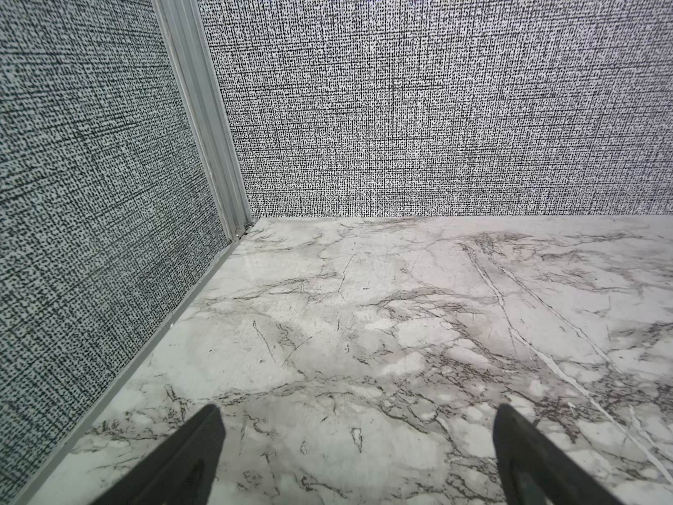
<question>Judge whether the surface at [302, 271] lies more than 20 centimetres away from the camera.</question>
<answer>Yes.</answer>
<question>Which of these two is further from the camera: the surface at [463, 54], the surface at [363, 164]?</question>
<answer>surface at [363, 164]</answer>
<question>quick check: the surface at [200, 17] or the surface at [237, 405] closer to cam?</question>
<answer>surface at [237, 405]</answer>
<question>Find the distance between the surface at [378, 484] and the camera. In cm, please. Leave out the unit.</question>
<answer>17.4</answer>
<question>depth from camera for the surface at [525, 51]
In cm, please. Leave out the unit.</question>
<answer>37.9</answer>
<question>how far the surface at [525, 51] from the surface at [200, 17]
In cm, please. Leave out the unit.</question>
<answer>45.6</answer>
